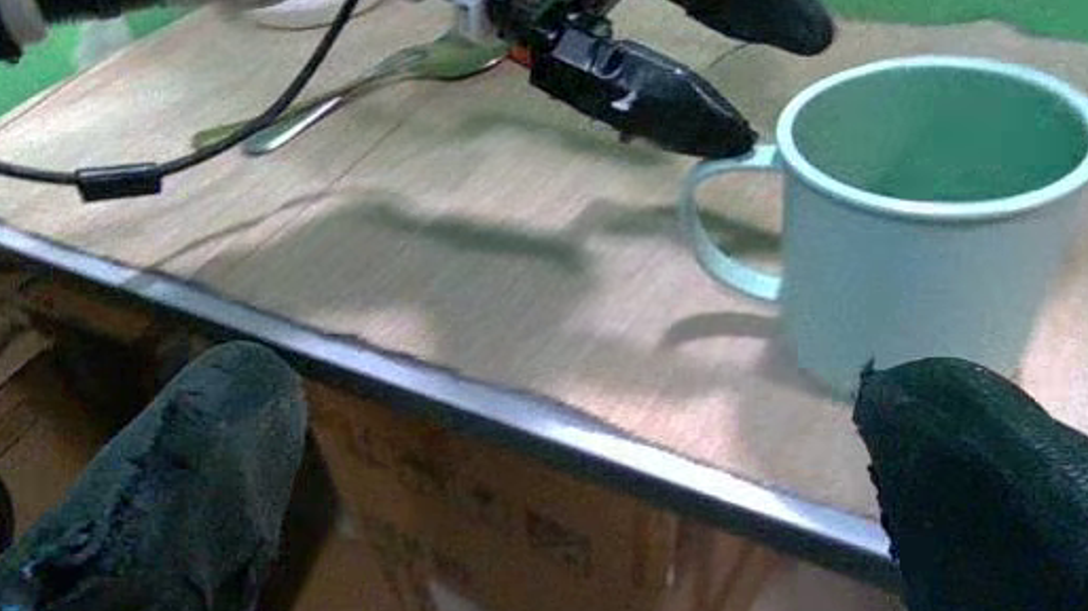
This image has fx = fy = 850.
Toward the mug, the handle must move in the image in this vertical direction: up.
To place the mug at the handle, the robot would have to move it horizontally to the left in the image.
